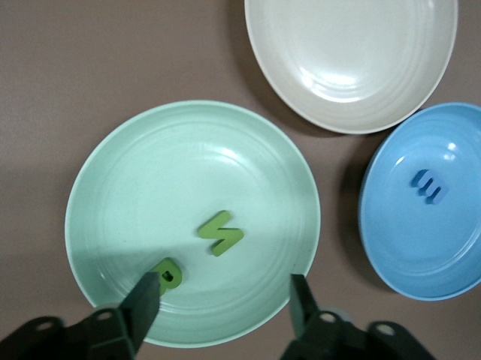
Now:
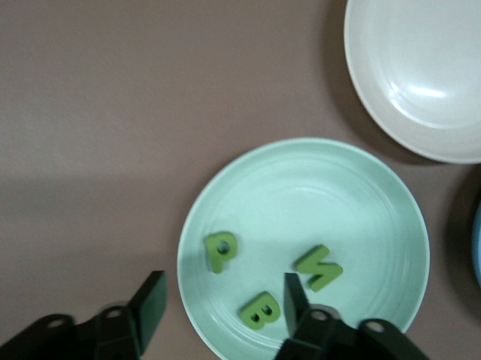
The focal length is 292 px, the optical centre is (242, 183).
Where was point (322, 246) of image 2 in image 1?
[224, 212]
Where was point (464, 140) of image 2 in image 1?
[353, 114]
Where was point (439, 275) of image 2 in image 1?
[332, 239]
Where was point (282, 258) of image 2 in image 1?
[184, 223]
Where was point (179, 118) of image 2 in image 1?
[71, 72]
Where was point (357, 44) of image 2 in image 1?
[260, 12]
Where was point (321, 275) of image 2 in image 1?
[223, 240]
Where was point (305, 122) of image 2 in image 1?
[210, 87]
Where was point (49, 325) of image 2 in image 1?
on the gripper
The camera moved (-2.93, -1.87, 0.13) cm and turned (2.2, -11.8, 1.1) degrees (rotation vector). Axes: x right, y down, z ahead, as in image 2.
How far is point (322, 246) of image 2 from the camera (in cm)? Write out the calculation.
In image 1: (224, 212)
Lens distortion: small
Without the rotation = (224, 212) rotated by (-2.2, 11.8, -1.1) degrees = (285, 223)
Shift in x = 285 - 322 = -37 px
Pixels from centre = 285 - 242 = 43 px
Depth = (focal length · move right - pixels from centre · move ahead) / shift = (292 · (-2.93) - 43 · 0.13) / (-37) = (-855.56 - 5.59) / (-37) = -861.15 / (-37) = 23.3 cm
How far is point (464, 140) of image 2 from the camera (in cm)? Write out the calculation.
In image 1: (353, 114)
Lens distortion: small
Without the rotation = (353, 114) rotated by (-2.2, 11.8, -1.1) degrees = (426, 116)
Shift in x = 426 - 464 = -38 px
Pixels from centre = 426 - 242 = 184 px
Depth = (focal length · move right - pixels from centre · move ahead) / shift = (292 · (-2.93) - 184 · 0.13) / (-38) = (-855.56 - 23.92) / (-38) = -879.48 / (-38) = 23.1 cm
